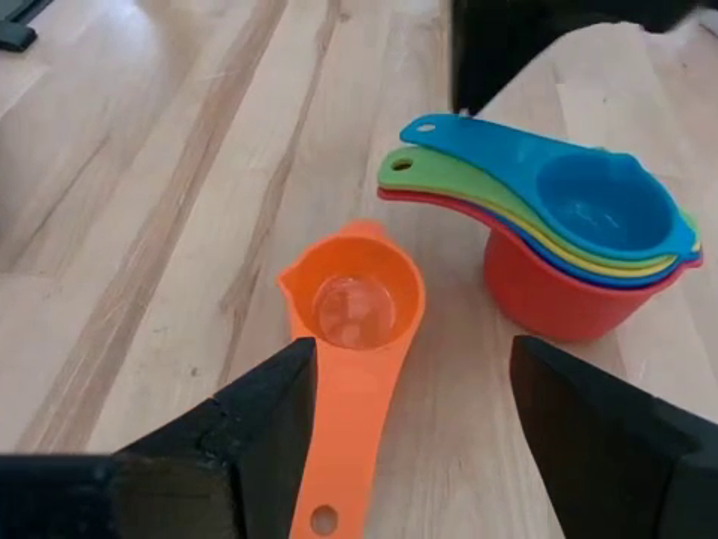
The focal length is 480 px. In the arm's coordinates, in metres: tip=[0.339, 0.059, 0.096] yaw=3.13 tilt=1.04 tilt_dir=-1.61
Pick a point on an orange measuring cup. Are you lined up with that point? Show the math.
Orange measuring cup: at (352, 283)
Where the gripper would land if lowered straight down: (379, 487)
Error right in the image ~ -0.013 m
Error up in the image ~ 0.089 m
Image right, in the arm's axes = (cos(yaw), sin(yaw)) = (cos(3.13), sin(3.13)) = (-1.000, 0.012)
Image up, in the arm's axes = (-sin(yaw), cos(yaw)) = (-0.012, -1.000)
Move = error right * image right + error up * image up = -0.013 * (-1.000, 0.012) + 0.089 * (-0.012, -1.000) = (0.012, -0.089) m
Target = tip + move = (0.339, 0.059) + (0.012, -0.089) = (0.351, -0.030) m
Distance to move = sqrt(0.012**2 + (-0.089)**2) = 0.090 m
Lined up (within 0.02 m)? 0.090 >= 0.02, so no
